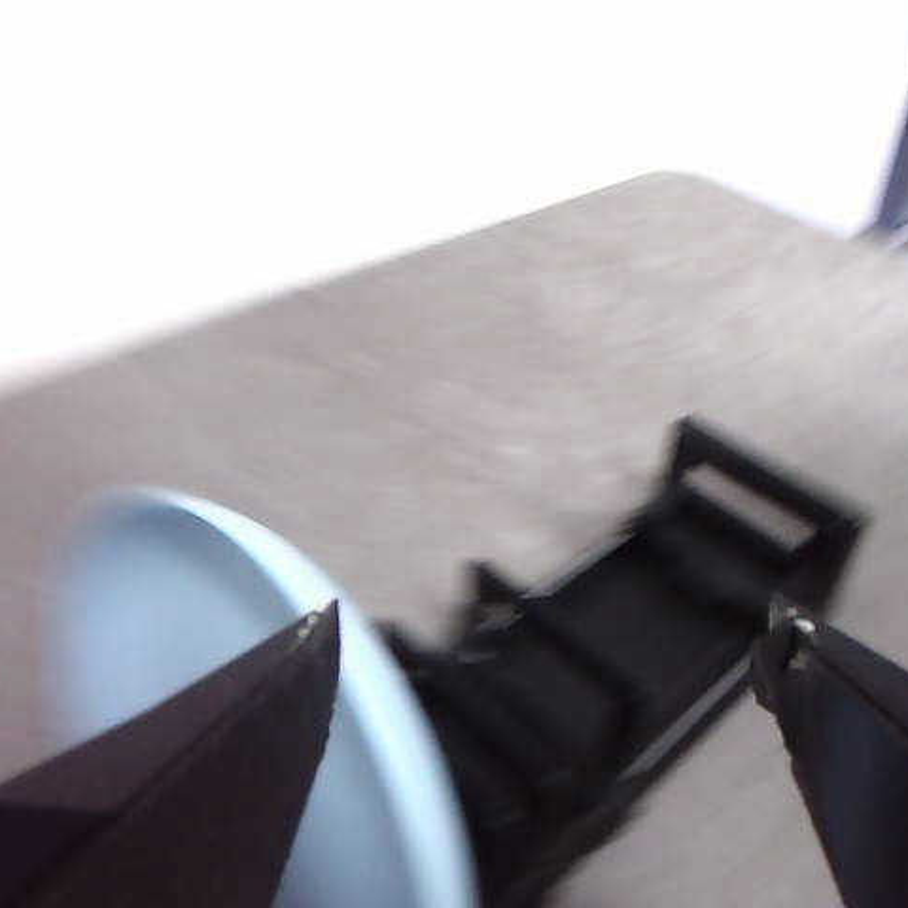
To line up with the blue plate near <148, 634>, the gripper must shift left.
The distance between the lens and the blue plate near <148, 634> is 31 centimeters.
